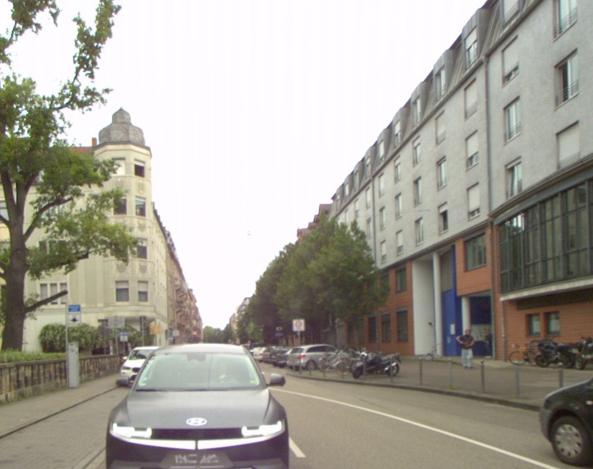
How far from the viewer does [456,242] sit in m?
32.2

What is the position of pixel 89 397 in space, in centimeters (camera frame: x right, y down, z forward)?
(-679, 519, 1506)

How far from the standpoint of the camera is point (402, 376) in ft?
71.2

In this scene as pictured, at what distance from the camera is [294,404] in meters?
13.8

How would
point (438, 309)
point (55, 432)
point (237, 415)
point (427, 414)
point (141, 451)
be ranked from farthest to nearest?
point (438, 309) → point (427, 414) → point (55, 432) → point (237, 415) → point (141, 451)

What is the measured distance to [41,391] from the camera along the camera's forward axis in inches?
591

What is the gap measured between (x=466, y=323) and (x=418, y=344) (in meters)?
7.24

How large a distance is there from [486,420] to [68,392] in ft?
43.8

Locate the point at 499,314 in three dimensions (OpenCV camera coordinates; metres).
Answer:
(9.88, 4.18, 26.89)

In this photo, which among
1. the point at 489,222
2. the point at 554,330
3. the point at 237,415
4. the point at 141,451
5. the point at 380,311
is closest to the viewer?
the point at 141,451

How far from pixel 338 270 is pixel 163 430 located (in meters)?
33.3

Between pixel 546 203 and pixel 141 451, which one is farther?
pixel 546 203

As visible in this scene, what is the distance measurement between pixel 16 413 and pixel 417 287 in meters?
30.9

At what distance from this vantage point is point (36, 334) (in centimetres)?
3928

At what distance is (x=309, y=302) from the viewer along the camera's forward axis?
46.0 meters

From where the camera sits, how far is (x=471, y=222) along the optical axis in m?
30.4

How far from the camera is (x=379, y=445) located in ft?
26.9

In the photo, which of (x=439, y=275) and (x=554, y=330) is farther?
(x=439, y=275)

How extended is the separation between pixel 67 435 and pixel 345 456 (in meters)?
5.41

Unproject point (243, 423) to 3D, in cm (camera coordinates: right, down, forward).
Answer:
(-53, 186, 476)

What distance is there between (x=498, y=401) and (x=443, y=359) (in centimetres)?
1757

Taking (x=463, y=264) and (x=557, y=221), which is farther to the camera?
(x=463, y=264)

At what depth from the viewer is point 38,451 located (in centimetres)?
717
